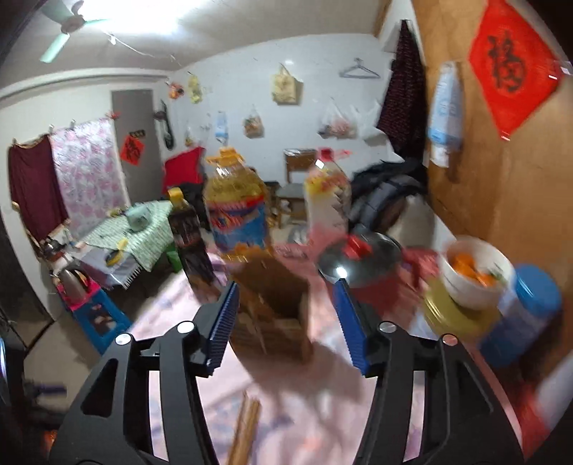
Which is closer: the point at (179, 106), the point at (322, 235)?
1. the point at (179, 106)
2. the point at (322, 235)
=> 2. the point at (322, 235)
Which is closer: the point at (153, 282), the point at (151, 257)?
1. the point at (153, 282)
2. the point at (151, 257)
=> 2. the point at (151, 257)
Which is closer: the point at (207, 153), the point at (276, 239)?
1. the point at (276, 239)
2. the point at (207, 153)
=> 1. the point at (276, 239)
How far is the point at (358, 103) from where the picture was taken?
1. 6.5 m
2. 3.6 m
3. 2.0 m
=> 3. 2.0 m
